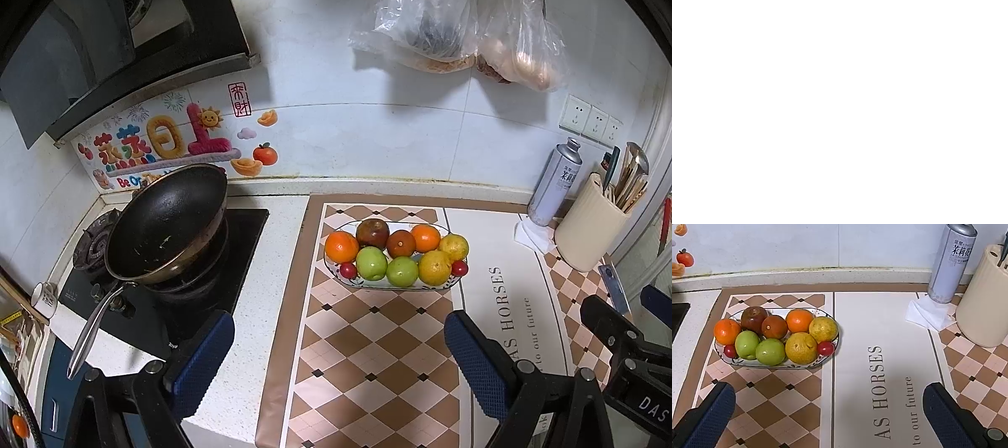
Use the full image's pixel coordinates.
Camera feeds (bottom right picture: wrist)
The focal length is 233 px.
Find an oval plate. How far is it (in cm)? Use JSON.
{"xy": [747, 362], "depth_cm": 46.4}
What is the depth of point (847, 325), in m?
0.543
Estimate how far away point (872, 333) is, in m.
0.525
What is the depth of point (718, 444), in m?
0.356
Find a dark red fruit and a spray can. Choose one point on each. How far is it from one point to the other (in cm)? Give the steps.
Dark red fruit: pixel (753, 319), depth ≈ 48.1 cm
Spray can: pixel (951, 258), depth ≈ 48.1 cm
Offset across the image ≈ 46.9 cm
Depth offset = 48.1 − 48.1 = 0.0 cm
Total distance = √(offset across the image² + depth offset²) = √(46.9² + 0.0²) = 46.9 cm
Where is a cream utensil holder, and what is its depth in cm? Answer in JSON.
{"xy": [996, 299], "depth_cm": 39.1}
